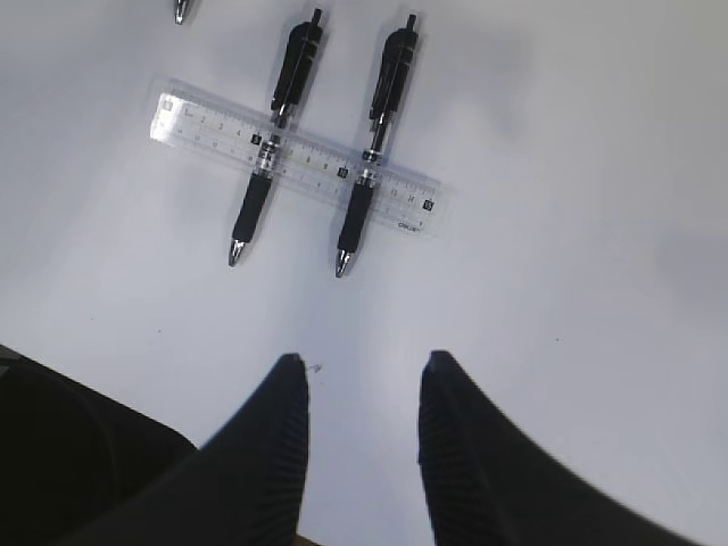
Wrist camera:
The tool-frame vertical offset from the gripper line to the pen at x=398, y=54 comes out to 4.5 centimetres up.
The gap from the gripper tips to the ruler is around 23.1 centimetres.
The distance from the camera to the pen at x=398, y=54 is 29.8 centimetres.
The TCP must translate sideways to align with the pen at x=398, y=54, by 2.4 centimetres right.
